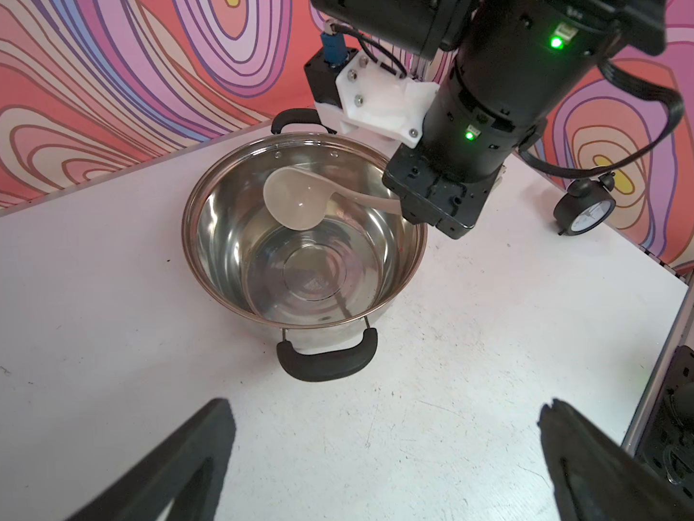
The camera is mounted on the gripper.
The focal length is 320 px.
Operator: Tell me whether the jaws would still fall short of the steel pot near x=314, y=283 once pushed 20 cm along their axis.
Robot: yes
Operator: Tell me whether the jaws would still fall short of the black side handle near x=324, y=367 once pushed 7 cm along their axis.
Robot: yes
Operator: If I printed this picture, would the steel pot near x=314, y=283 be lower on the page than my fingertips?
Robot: no
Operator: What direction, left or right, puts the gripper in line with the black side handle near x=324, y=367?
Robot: left
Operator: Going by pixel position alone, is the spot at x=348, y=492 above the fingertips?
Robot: no
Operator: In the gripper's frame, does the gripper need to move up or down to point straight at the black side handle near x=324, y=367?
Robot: down
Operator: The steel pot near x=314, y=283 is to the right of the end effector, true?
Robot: no
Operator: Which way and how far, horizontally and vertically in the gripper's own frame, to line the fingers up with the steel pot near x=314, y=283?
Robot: 10.0 cm left and 16.2 cm down
